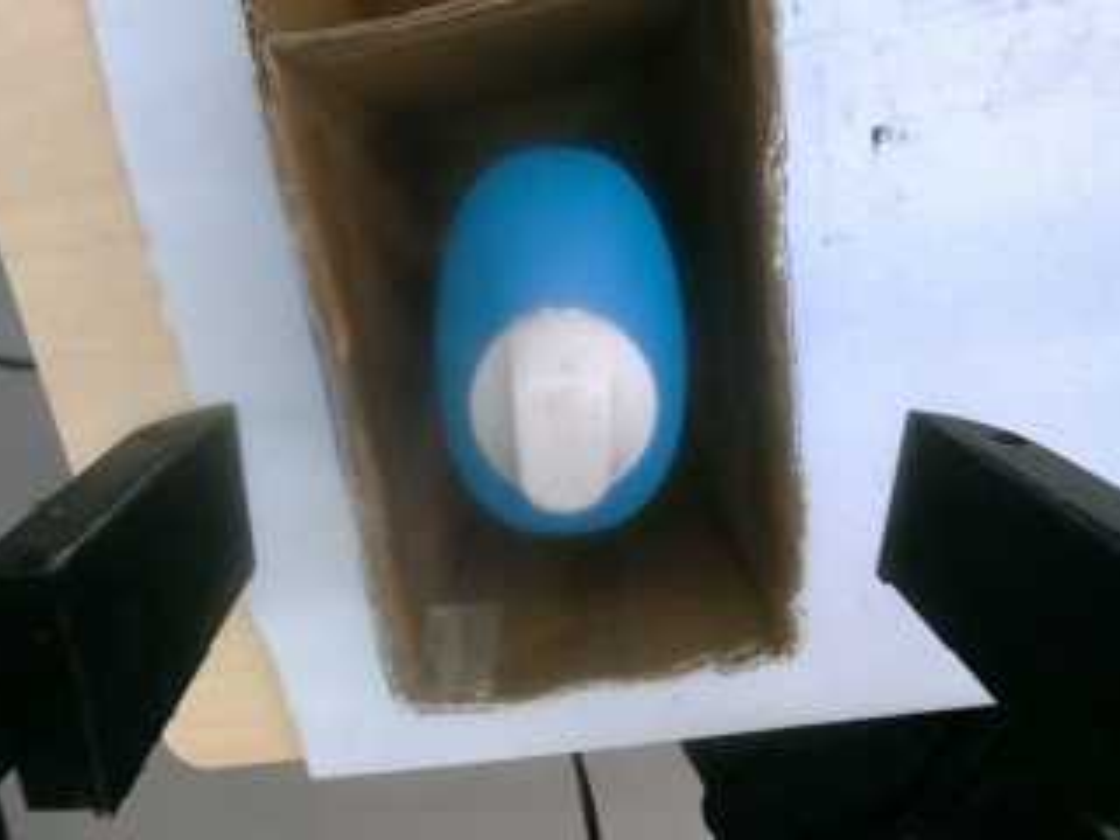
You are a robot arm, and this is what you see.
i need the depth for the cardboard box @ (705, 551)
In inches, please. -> Roughly 8.5 inches
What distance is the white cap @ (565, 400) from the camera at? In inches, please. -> Roughly 4.9 inches
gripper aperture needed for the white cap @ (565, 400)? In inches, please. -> Roughly 1.3 inches
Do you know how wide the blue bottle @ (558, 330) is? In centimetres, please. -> Roughly 5.1 centimetres
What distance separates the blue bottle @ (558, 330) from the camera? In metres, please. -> Roughly 0.129 metres
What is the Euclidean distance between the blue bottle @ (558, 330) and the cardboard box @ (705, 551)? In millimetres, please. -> Roughly 113 millimetres
